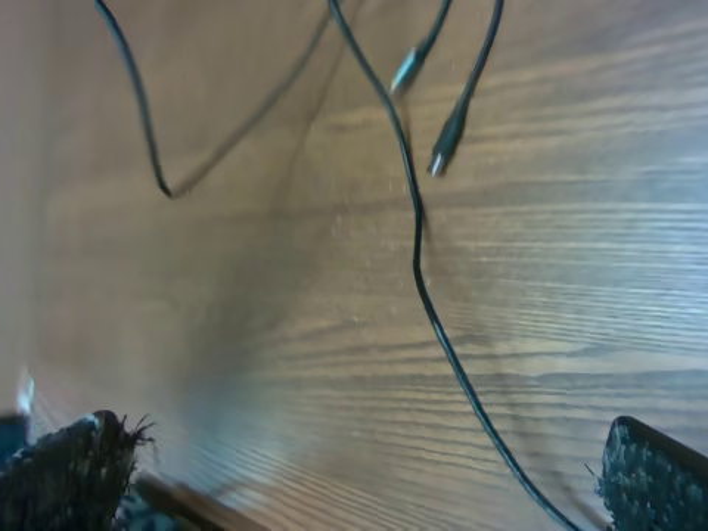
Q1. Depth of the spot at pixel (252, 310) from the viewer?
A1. 17.4 in

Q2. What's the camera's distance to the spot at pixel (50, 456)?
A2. 2.9 in

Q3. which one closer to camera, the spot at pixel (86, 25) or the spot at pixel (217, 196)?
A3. the spot at pixel (217, 196)

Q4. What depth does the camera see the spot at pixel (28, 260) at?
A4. 33.1 in

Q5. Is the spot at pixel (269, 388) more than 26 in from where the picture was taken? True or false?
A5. false

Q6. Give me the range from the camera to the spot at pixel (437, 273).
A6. 12.3 in

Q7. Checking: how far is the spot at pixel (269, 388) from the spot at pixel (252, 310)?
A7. 2.8 in

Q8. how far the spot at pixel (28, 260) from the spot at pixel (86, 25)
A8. 15.9 in

